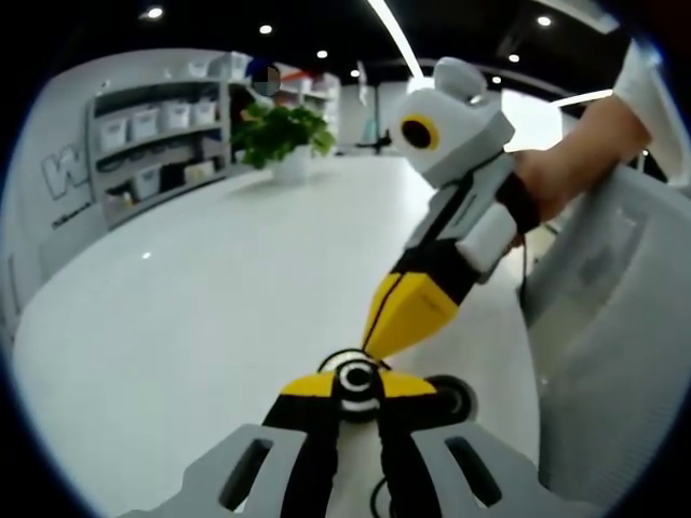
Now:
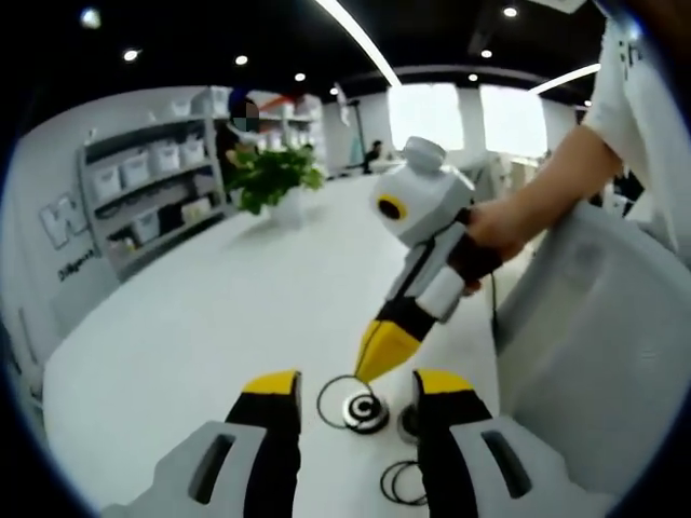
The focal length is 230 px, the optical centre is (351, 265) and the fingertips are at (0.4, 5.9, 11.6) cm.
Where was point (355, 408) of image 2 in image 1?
[343, 378]
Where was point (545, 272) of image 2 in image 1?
[583, 240]
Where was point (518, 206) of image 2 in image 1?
[563, 155]
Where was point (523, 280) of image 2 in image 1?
[557, 247]
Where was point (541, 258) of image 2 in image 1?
[578, 224]
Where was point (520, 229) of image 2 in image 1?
[565, 181]
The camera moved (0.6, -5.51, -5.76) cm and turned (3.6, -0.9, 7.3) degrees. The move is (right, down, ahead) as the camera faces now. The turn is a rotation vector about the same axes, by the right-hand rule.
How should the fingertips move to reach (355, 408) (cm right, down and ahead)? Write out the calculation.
Same point in image 1: (343, 378)
Lens distortion: too large to triangulate
Depth by eye: about 17.7 cm
Right of the camera: about 0.3 cm
Down from the camera: about 12.8 cm
Offset = (right, down, depth) - fingertips = (0.3, 12.8, 17.7) - (0.4, 5.9, 11.6) = (-0.1, 6.9, 6.1) cm
Between the fingers? no
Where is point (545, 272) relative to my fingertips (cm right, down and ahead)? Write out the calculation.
Same point in image 1: (583, 240)
Lens distortion: too large to triangulate
Depth by eye: about 19.7 cm
Right of the camera: about 22.5 cm
Down from the camera: about 0.8 cm
Offset = (right, down, depth) - fingertips = (22.5, 0.8, 19.7) - (0.4, 5.9, 11.6) = (22.1, -5.1, 8.1) cm
Between the fingers? no
